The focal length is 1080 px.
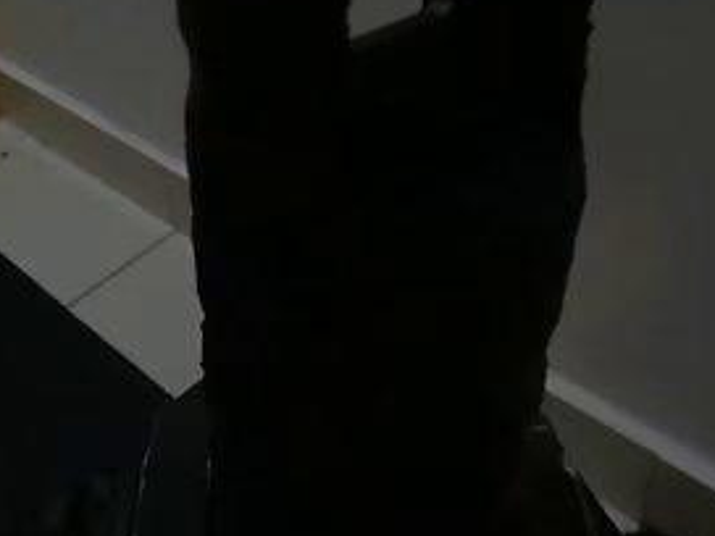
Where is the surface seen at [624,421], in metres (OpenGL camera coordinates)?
(0.186, -0.108, -0.783)

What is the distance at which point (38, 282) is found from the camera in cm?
102.9

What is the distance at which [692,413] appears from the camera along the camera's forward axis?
0.738m

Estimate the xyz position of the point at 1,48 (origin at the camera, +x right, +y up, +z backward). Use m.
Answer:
(-0.403, 0.248, -1.160)

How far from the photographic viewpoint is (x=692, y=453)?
759 mm

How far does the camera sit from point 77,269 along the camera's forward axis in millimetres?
1039

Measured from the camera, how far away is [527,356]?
7.1cm

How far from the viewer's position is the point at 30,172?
1.155 metres

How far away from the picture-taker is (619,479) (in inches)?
31.83

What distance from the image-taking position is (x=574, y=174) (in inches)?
2.70

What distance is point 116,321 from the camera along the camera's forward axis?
988 millimetres
